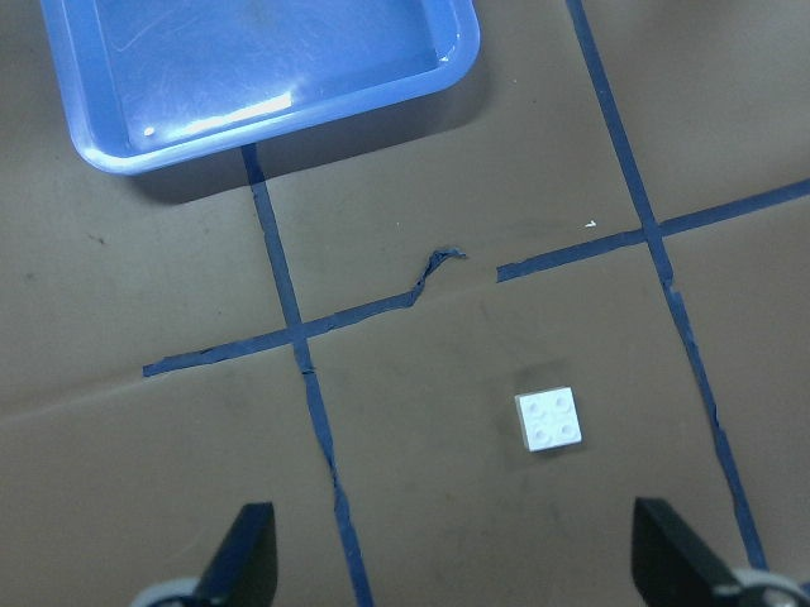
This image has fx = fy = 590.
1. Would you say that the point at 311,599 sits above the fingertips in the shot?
Nope.
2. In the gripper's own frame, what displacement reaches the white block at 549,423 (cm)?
It's 7.2 centimeters to the right, 3.4 centimeters down and 18.6 centimeters forward.
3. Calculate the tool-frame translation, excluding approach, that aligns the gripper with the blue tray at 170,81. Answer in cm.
To center the blue tray at 170,81 on the tool axis, the gripper moves 17.4 centimeters to the left and 18.1 centimeters up.
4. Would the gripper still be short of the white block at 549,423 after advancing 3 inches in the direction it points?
yep
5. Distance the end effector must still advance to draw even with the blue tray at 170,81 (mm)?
Close to 261 millimeters.
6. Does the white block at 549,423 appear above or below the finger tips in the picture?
The white block at 549,423 appears above the finger tips in the picture.
